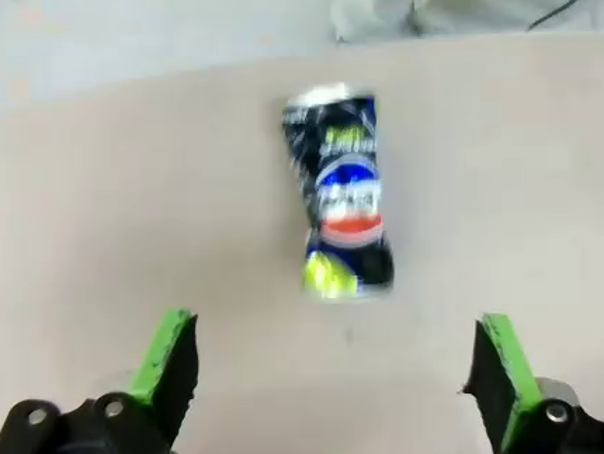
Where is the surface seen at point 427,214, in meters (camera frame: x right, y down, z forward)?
(0.077, -0.007, 0.305)

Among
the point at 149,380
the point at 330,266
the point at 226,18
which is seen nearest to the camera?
the point at 149,380

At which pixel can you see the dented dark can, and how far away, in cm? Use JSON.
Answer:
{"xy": [340, 197], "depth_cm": 26.2}

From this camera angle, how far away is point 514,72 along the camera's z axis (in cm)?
30.2

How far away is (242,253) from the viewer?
30.1 centimetres

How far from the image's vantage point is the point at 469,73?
301mm

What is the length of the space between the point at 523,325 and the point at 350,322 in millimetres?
117

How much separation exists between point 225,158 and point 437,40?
152mm

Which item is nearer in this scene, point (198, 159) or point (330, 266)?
point (330, 266)

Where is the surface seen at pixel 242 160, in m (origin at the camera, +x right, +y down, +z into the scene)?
(-0.035, -0.039, 0.298)

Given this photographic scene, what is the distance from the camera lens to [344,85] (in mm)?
298

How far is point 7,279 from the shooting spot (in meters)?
0.295

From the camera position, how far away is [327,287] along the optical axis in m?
0.258

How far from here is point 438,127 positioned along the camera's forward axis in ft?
0.990

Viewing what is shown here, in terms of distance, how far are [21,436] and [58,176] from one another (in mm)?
241

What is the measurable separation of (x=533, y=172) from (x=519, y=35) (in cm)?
9.1

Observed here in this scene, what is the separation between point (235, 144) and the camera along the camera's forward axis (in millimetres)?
297

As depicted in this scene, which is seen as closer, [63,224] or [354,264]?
[354,264]
